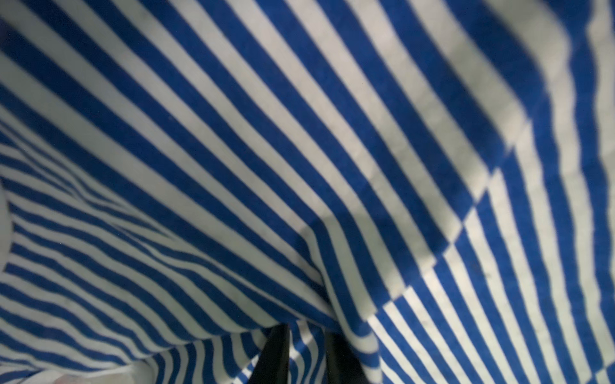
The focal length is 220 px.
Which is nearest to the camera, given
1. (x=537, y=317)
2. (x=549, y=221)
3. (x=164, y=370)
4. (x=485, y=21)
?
(x=485, y=21)

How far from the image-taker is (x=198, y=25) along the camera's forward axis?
0.054m

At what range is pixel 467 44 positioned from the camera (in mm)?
48

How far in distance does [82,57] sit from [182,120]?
0.093 ft

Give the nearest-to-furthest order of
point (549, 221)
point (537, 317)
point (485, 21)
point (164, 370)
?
1. point (485, 21)
2. point (549, 221)
3. point (537, 317)
4. point (164, 370)

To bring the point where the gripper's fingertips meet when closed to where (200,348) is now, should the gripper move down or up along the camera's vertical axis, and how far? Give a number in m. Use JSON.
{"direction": "down", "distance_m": 0.020}

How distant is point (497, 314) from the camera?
90 millimetres

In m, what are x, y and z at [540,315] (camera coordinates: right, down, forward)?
(0.097, 0.046, 0.088)

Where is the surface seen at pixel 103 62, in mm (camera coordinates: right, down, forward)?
(-55, -34, 59)

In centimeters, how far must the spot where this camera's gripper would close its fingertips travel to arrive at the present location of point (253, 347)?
2.5

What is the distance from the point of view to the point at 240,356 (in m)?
0.098

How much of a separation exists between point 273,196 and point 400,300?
68 mm

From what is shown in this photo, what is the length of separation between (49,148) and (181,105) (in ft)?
0.152

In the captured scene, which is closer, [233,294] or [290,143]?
[290,143]

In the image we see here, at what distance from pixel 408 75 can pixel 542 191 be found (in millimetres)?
53

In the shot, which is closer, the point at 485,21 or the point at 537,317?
the point at 485,21

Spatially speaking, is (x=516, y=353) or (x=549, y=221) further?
(x=516, y=353)

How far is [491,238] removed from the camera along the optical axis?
7.4cm

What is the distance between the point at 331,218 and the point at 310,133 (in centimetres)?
2.8

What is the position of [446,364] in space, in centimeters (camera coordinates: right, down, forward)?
(7.0, 7.8, 10.6)

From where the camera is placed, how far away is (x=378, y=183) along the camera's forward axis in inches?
2.66

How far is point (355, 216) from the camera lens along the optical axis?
0.241 ft

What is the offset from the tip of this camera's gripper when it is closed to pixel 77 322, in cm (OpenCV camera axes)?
(-10.6, 0.5, 0.7)

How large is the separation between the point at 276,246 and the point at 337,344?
3.6 centimetres

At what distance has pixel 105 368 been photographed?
0.377ft

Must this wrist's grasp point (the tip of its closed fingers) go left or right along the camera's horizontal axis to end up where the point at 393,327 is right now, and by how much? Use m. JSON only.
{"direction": "right", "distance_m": 0.041}

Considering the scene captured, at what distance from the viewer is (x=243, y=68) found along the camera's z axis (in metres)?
0.057
